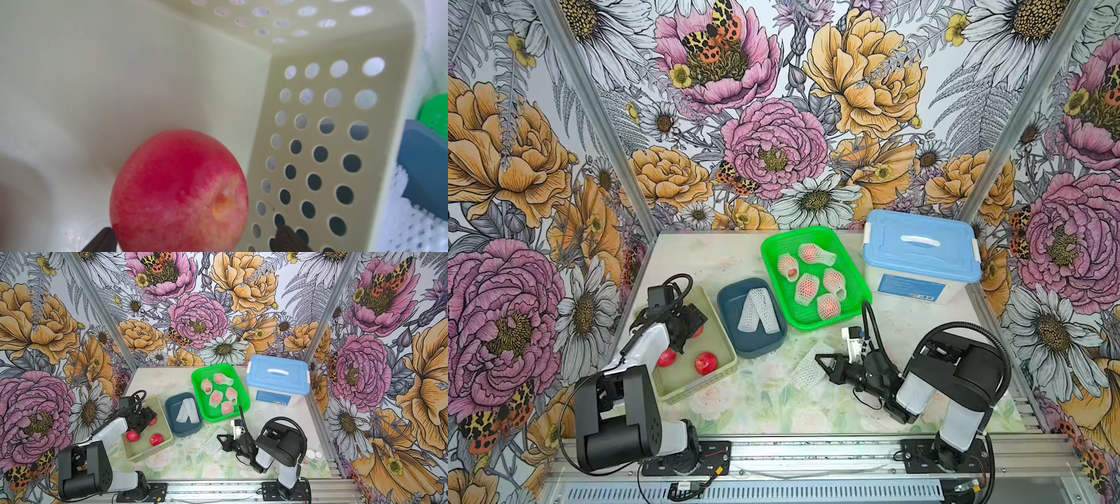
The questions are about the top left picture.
Move the end effector until it points at the apple at (179, 204) — how far in each direction, sideways and vertical?
Shift 0.7 centimetres to the left and 2.4 centimetres up.
